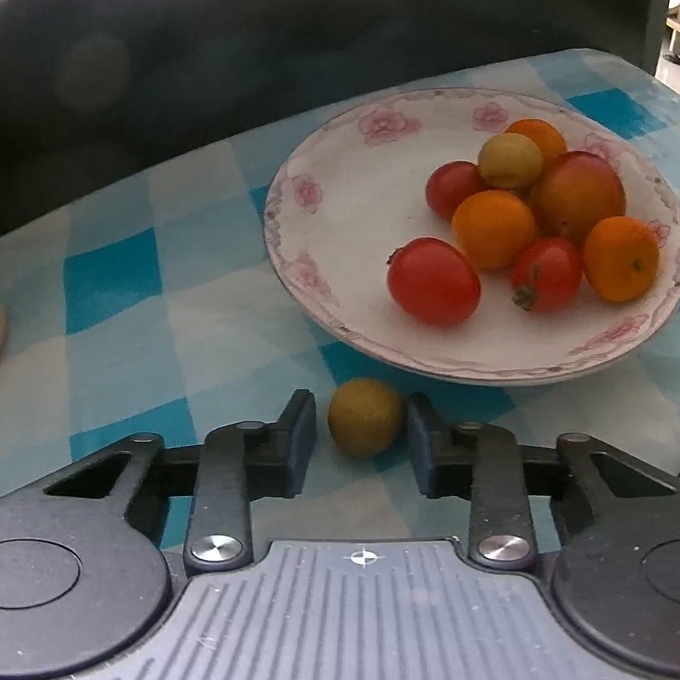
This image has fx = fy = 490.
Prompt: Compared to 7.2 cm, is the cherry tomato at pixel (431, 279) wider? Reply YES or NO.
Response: NO.

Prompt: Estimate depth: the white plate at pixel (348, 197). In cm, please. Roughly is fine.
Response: 23 cm.

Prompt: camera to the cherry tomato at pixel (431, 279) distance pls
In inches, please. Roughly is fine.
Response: 7 in.

